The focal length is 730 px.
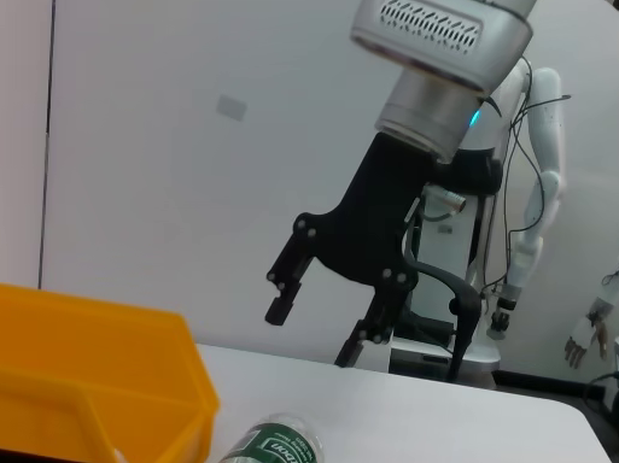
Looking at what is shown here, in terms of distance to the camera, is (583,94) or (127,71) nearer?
(127,71)

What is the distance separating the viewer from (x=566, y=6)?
262.2 cm

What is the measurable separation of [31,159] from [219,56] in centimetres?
22.3

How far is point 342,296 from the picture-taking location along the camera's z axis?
2.606ft

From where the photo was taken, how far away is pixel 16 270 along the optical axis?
0.773 meters

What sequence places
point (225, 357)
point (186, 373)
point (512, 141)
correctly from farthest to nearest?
point (512, 141), point (225, 357), point (186, 373)

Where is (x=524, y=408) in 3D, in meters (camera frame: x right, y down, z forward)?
(0.210, 0.174, 0.730)

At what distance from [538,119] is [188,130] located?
1.709m

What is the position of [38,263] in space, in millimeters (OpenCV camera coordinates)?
(-301, 35, 815)

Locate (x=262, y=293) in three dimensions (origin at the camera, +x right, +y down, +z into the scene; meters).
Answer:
(-0.051, 0.068, 0.800)

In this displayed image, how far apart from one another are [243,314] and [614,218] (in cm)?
227.4

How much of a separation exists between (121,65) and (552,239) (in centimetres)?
229.5

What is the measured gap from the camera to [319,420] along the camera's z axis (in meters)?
0.649

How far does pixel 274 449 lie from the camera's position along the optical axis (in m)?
0.462

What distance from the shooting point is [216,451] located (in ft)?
1.884

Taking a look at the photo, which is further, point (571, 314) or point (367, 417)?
point (571, 314)

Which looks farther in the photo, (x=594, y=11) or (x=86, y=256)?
(x=594, y=11)

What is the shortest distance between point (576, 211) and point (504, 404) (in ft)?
7.130

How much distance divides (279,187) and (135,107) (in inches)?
6.85

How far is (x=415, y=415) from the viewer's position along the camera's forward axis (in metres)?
0.681

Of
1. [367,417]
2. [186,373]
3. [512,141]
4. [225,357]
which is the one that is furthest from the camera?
[512,141]

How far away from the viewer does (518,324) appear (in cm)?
285.9

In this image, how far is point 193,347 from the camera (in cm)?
51.2
